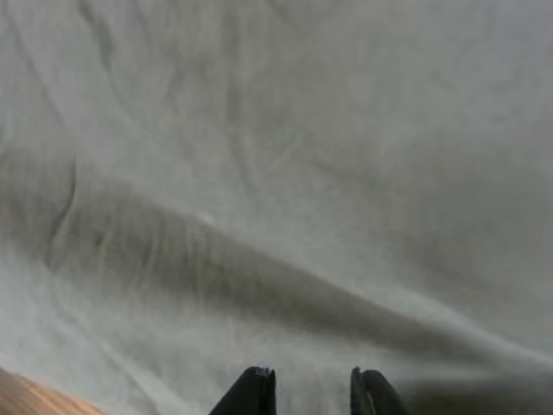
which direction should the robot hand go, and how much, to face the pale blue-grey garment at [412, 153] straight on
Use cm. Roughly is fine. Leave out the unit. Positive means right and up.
(2, 3)
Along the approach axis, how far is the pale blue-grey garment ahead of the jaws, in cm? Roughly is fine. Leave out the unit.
4
